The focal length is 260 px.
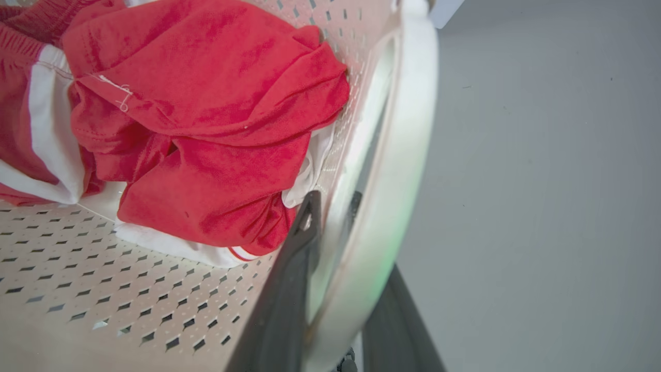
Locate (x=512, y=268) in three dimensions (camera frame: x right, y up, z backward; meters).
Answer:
(0.297, -0.138, -0.404)

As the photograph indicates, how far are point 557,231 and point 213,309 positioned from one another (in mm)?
513

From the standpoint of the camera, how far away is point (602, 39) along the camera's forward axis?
418 millimetres

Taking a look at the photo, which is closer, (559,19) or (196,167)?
(196,167)

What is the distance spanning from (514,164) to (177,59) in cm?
48.2

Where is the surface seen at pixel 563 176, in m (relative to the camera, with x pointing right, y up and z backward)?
(0.393, 0.011, -0.411)

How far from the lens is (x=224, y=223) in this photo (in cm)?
18.5

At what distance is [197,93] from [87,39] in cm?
9.3

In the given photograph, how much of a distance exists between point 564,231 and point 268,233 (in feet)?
1.590

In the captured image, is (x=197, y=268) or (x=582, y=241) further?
(x=582, y=241)

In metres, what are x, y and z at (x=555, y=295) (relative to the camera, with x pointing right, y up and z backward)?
(0.370, -0.183, -0.398)

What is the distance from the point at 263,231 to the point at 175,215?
0.064 m

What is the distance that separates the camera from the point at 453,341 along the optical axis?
1.300ft

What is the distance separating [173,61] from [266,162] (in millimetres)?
103

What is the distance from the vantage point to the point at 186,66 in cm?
18.8

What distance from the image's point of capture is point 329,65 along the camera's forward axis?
0.645ft

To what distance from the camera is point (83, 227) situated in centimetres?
19.9

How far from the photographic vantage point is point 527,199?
1.346ft

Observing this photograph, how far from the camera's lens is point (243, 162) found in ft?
0.612

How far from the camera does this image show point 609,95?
16.34 inches
